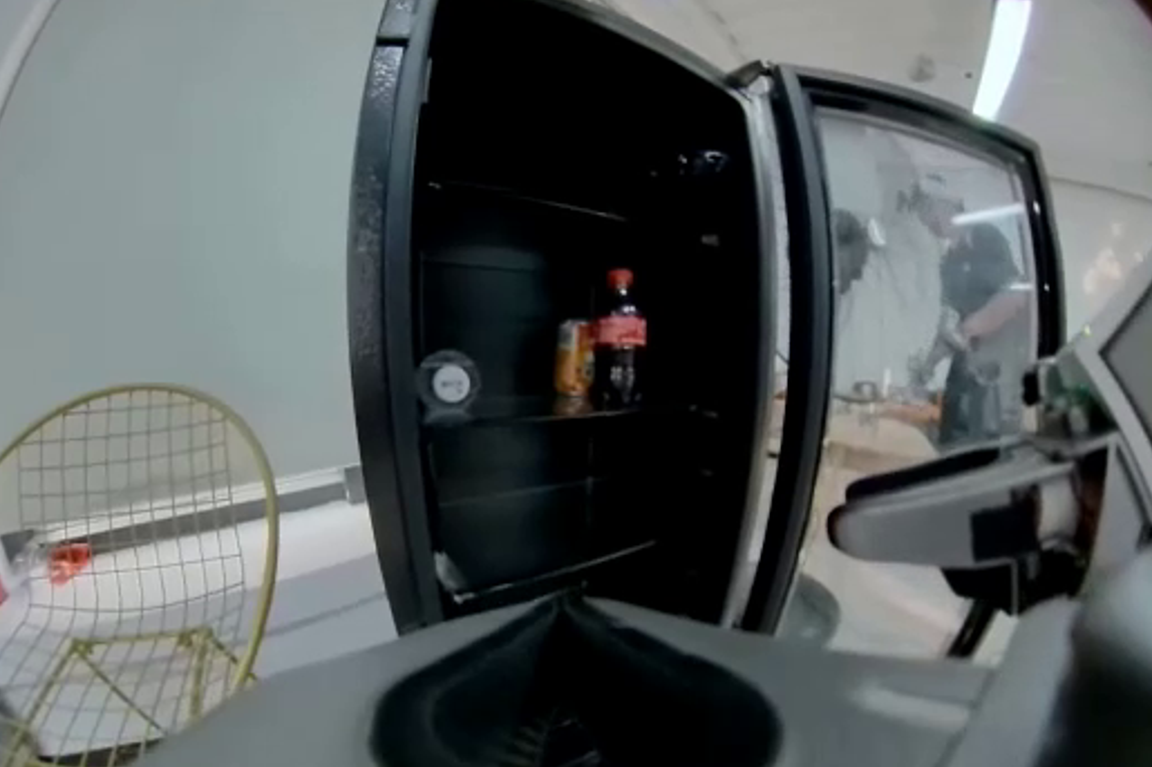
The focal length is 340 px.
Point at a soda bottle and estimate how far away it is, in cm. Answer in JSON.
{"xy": [620, 334], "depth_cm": 37.6}
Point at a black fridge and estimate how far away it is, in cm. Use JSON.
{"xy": [665, 155], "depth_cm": 33.8}
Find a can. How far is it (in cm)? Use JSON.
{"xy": [576, 343], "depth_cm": 47.1}
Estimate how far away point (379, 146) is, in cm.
15.0
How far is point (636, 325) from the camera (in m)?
0.377
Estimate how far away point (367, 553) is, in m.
0.584
